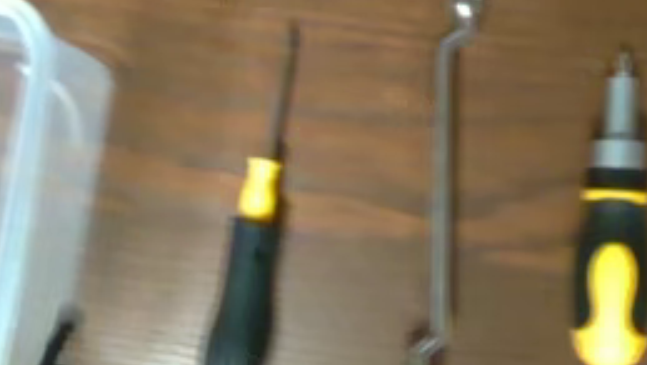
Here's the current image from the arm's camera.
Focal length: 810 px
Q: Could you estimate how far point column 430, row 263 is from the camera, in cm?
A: ~33 cm
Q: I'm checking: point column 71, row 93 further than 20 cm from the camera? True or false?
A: true
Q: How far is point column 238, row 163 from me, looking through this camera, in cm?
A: ~33 cm
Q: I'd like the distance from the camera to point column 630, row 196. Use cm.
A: ~30 cm
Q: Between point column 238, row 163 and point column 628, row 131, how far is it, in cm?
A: ~15 cm
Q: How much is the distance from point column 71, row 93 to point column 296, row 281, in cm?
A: ~12 cm
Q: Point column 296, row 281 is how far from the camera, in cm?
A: ~33 cm
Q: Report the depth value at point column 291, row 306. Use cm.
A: ~33 cm
